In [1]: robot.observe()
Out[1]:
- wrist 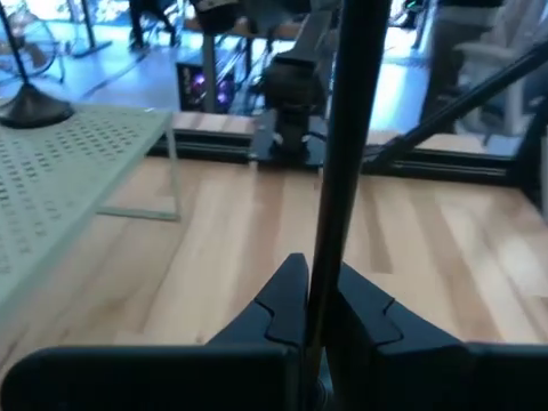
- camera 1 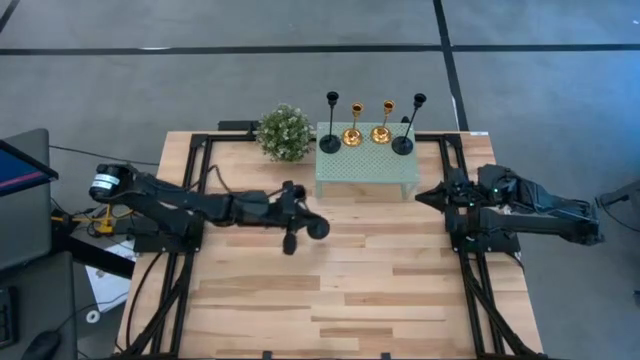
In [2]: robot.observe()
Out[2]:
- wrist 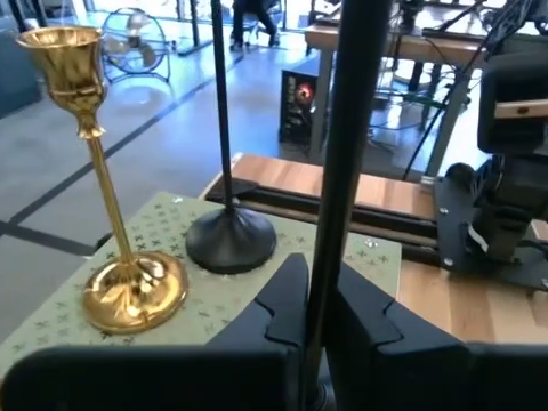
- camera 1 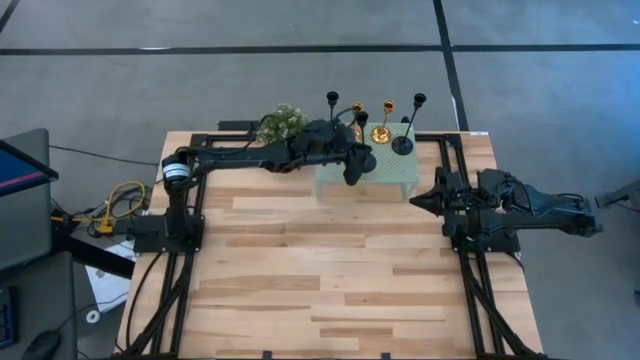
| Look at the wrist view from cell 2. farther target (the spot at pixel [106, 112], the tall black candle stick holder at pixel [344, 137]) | The spot at pixel [106, 112] |
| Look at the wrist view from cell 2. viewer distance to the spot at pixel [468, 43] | 139.7 centimeters |
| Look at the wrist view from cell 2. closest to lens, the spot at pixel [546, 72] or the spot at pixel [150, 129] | The spot at pixel [546, 72] |
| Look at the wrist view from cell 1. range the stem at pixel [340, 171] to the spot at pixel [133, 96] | 316.5 centimeters |
